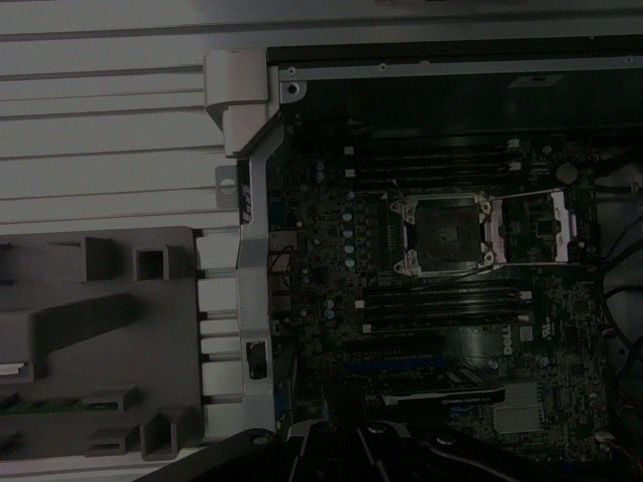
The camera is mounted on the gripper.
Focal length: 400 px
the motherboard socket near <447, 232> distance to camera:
36.3 centimeters
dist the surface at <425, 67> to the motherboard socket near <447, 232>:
18.0 centimeters
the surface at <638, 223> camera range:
38.2 centimeters
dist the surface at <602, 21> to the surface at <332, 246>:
35.6 centimeters
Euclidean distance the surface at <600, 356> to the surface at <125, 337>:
44.2 centimeters
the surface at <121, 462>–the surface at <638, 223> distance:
54.4 centimeters
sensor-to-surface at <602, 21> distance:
39.7 centimeters
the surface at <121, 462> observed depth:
37.0 centimeters
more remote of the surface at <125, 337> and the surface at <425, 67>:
The surface at <125, 337>
